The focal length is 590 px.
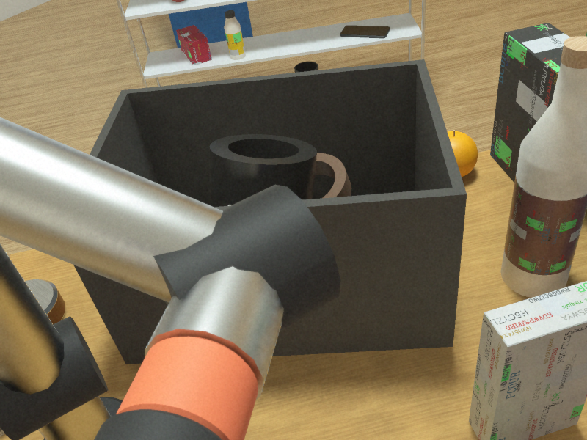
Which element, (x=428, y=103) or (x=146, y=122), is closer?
(x=428, y=103)

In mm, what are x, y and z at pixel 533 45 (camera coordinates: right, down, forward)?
(303, -220, 740)

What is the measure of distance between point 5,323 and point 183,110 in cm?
40.2

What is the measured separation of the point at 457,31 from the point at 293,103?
2.139 m

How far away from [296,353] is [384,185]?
0.281 metres

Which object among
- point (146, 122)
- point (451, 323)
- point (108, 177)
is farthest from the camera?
point (146, 122)

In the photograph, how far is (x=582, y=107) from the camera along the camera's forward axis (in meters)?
0.549

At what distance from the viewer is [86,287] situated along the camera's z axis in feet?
1.986

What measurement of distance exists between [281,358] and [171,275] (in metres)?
0.410

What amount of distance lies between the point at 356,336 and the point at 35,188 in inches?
17.09

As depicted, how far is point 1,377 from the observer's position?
457 mm

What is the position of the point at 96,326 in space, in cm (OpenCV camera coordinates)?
(-25.0, 13.6, 74.4)

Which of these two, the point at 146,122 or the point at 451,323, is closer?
the point at 451,323

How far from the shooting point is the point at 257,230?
0.995 ft

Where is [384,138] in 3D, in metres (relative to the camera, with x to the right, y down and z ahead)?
(0.119, -0.107, 0.771)

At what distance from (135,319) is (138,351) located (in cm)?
5.9

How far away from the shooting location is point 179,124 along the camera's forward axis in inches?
30.09

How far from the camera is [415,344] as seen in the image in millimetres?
654

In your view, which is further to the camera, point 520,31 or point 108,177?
point 520,31

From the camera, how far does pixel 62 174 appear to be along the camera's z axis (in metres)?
0.294

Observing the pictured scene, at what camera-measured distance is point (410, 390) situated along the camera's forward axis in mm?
621

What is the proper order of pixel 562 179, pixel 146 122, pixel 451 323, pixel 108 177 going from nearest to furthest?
1. pixel 108 177
2. pixel 562 179
3. pixel 451 323
4. pixel 146 122

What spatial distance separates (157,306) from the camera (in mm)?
622
